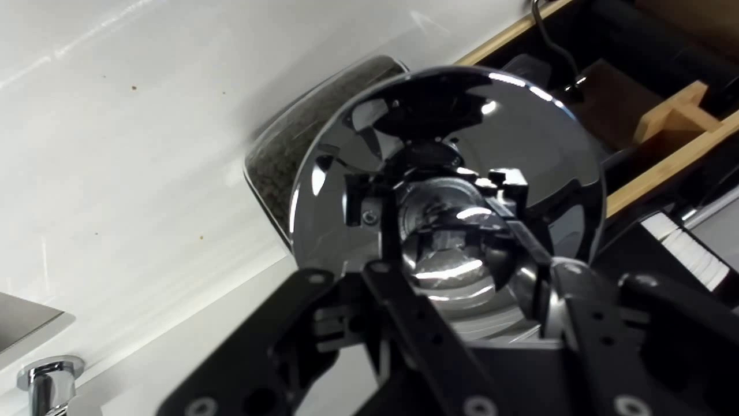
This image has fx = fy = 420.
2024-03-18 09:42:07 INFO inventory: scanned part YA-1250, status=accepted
1. Find the distance between the spot seen at (x=314, y=115) and the camera. I need it in millimeters. Answer in a sentence.
The depth is 295 mm.
2. I'd like the distance from the camera to the round chrome lid seen at (x=543, y=150). I need it in millimeters. Tell me briefly.
Somewhere near 172 mm.
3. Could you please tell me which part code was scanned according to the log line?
YA-1250
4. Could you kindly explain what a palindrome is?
A palindrome is a word or phrase that reads the same forwards and backwards.
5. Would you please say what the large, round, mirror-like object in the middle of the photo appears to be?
A shiny metal lid
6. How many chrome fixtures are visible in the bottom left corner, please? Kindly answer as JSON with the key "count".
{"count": 1}
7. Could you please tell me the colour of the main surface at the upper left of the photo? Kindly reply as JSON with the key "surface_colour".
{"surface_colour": "white"}
8. In three-dimensional space, how far apart are the round chrome lid seen at (x=543, y=150) and the spot seen at (x=314, y=115)? I need it in millimeters. Answer in a sentence.
My estimate is 170 mm.
